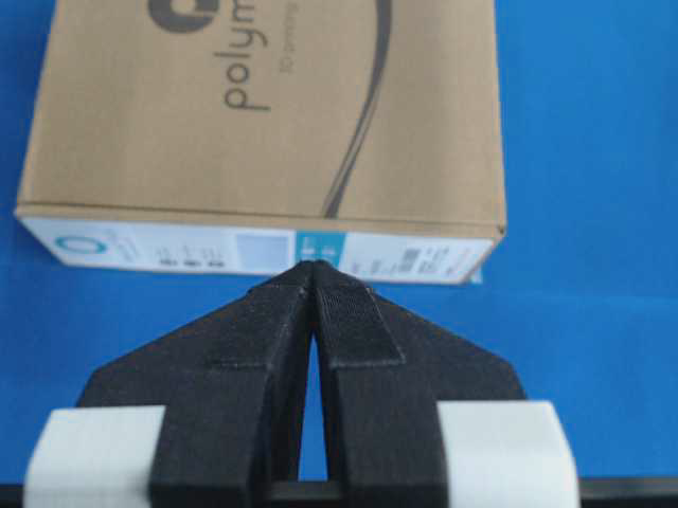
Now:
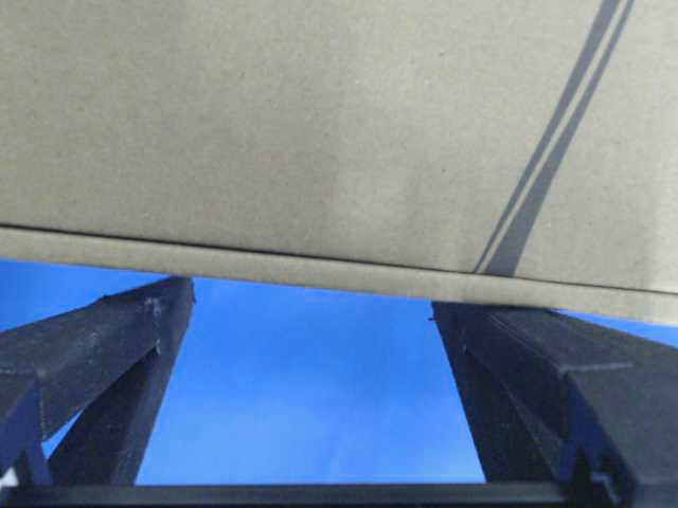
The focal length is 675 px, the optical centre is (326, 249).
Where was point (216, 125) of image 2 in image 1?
out of view
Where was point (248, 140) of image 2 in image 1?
out of view
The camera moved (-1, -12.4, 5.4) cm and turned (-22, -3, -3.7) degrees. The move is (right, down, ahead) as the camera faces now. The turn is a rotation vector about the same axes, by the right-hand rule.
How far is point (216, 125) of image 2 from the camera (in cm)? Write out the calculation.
Same point in image 1: out of view, so can't triangulate
Depth by eye ≈ 11.2 cm
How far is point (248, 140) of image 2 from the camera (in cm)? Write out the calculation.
Same point in image 1: out of view, so can't triangulate
Depth by eye ≈ 11.3 cm
